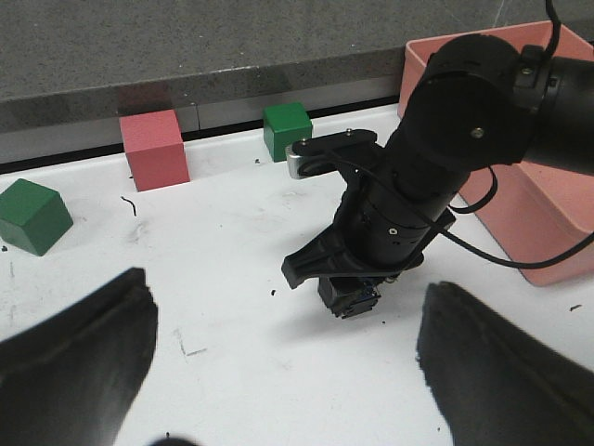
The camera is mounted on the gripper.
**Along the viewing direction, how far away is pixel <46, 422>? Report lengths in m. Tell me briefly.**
In this image, the depth of pixel <46, 422> is roughly 0.071 m.

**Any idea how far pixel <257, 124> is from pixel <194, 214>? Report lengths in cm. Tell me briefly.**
Straight-line distance, pixel <257, 124> to pixel <194, 214>: 16.5 cm.

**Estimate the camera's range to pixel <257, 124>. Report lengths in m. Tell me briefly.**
In camera coordinates, pixel <257, 124> has a depth of 0.597 m.

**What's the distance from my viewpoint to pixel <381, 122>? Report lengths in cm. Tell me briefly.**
Relative to the camera, pixel <381, 122> sits at a depth of 61.5 cm.

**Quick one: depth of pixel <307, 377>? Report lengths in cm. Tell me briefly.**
The z-distance from the camera to pixel <307, 377> is 38.0 cm.

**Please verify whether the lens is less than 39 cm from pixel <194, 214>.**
Nope

